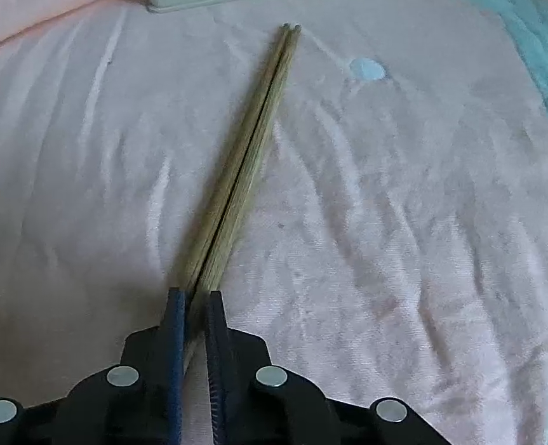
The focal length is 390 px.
From where the picture was taken, pixel column 138, row 291 is about 14 centimetres away.
The z-distance from the camera to pixel column 87, row 0 is 27 centimetres.
The image puts pixel column 87, row 177 at a depth of 17 centimetres.
Pixel column 220, row 33 has a depth from the camera of 23 centimetres.
Between pixel column 32, row 24 and pixel column 186, row 273, the greater distance from the camera belongs to pixel column 32, row 24.
The camera depth at pixel column 431, row 32 is 21 centimetres.
Between pixel column 431, row 32 and pixel column 32, row 24, the distance is 33 centimetres.
